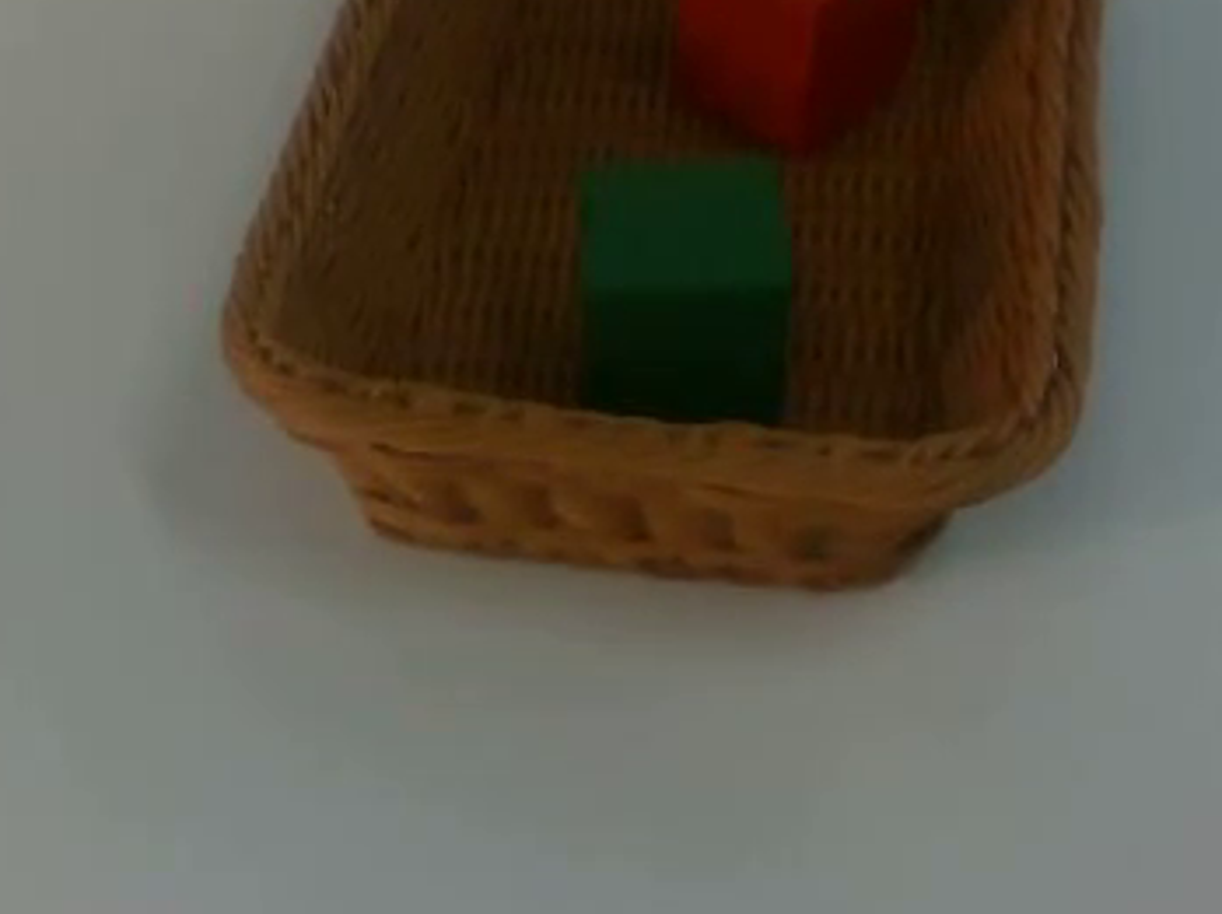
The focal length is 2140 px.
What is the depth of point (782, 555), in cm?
49.9
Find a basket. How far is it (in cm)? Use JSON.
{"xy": [390, 449], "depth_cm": 47.6}
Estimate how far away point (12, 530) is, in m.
0.54
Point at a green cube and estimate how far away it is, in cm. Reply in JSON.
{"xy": [684, 288], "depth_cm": 49.5}
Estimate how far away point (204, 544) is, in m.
0.53
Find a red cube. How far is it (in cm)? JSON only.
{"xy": [789, 8], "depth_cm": 57.5}
